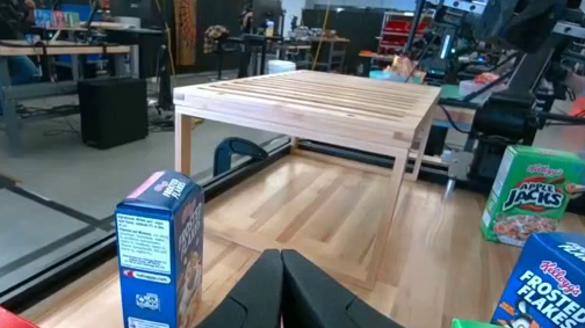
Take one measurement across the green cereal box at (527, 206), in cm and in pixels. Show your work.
Physical size ~ 12.6 cm
Opposite edges: (514, 244), (548, 149)
Apparent size = sqrt((548 - 514)**2 + (244 - 149)**2) = 101 px
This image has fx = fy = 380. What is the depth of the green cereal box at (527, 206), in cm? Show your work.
Distance from the camera = focal length * physical size / apparent size = 380 * 12.6 / 101 = 47.4 cm
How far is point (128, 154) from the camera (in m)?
3.327
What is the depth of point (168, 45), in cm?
418.8
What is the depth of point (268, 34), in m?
5.348
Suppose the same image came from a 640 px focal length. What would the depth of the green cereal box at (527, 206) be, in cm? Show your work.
Distance from the camera = focal length * physical size / apparent size = 640 * 12.6 / 101 = 79.8 cm
